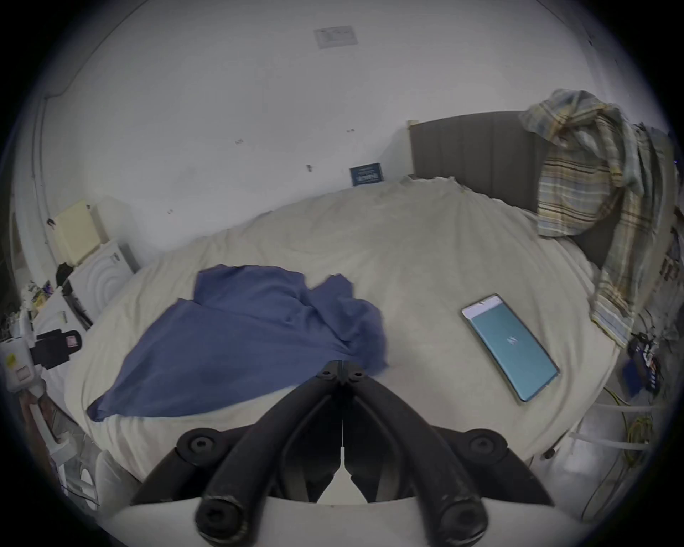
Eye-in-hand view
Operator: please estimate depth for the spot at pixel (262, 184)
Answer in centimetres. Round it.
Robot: 103
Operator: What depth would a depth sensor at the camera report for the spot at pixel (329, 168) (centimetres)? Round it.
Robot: 104
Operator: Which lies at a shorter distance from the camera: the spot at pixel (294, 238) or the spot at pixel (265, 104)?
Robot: spot at pixel (294, 238)
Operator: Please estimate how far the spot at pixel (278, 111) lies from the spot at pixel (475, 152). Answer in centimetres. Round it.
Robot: 97
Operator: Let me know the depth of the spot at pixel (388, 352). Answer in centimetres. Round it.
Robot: 24
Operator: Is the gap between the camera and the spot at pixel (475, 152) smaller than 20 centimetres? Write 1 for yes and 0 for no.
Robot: 0
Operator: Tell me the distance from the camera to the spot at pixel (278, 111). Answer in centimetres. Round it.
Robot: 82
